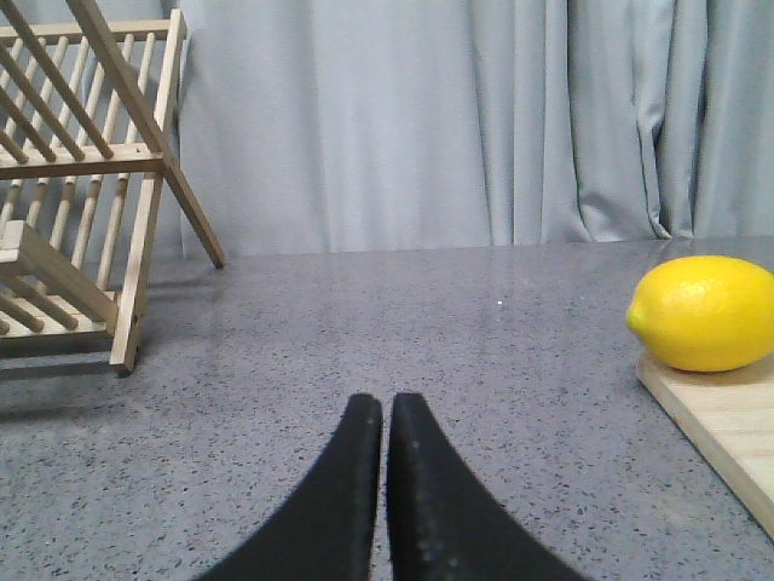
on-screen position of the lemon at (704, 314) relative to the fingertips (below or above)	above
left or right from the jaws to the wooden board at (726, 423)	right
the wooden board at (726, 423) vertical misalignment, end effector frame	10.2 cm down
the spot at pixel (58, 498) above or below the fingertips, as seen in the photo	below
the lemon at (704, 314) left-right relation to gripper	right
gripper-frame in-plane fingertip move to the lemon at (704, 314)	16.8 cm right, 6.1 cm down
